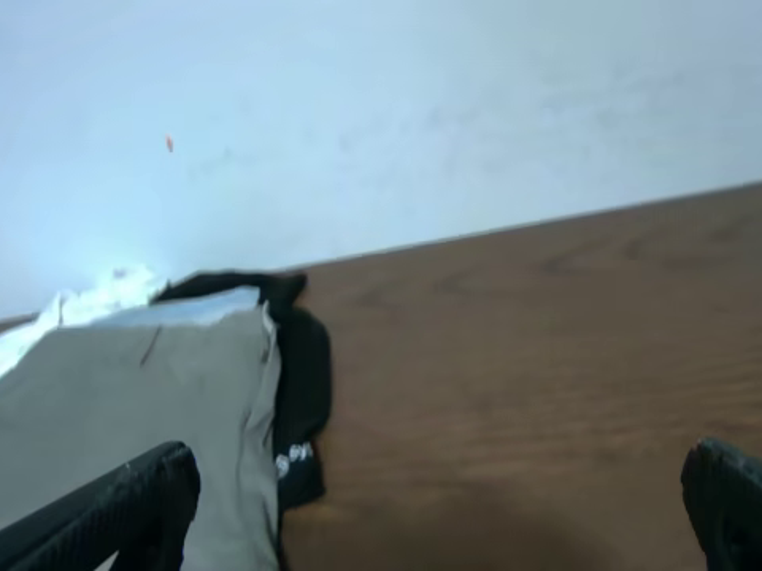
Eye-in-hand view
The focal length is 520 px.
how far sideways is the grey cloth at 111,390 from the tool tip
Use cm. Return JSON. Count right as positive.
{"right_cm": -26.2}

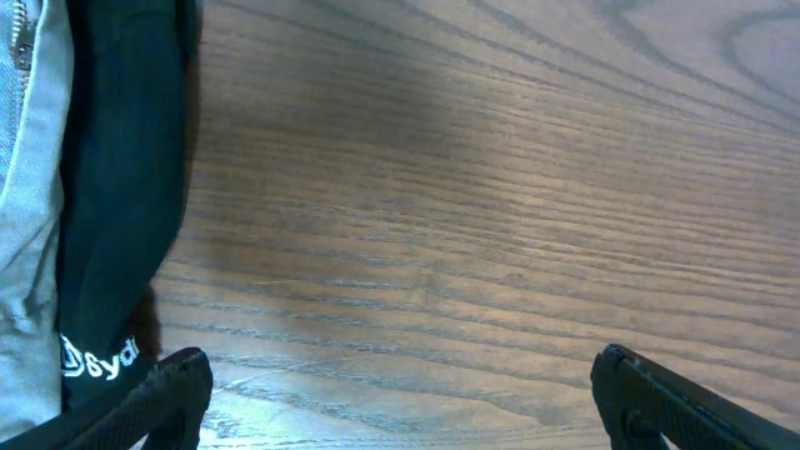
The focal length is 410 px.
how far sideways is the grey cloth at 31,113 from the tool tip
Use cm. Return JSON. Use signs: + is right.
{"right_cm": -12.7}

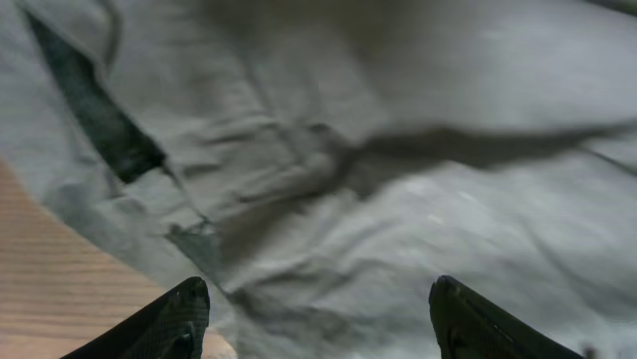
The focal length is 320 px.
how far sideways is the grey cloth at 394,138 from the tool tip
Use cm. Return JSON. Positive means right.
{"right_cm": 3.4}

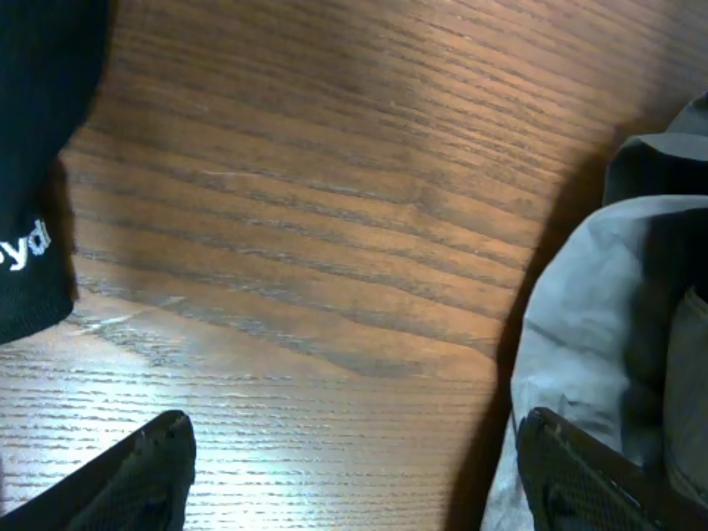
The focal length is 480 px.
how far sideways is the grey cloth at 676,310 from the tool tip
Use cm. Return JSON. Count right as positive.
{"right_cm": 14.4}

